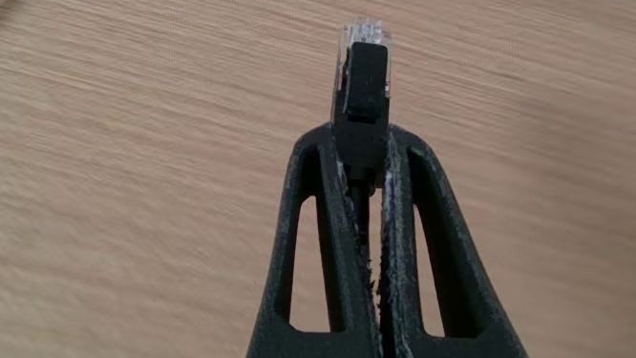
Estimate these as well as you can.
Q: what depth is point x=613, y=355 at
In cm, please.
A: 16.7 cm
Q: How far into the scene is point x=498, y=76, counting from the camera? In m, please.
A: 0.190 m
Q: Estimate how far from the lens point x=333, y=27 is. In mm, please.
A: 187 mm
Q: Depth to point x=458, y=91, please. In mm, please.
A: 186 mm
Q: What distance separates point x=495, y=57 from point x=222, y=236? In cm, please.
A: 9.9 cm
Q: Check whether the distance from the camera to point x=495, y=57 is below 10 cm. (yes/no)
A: no
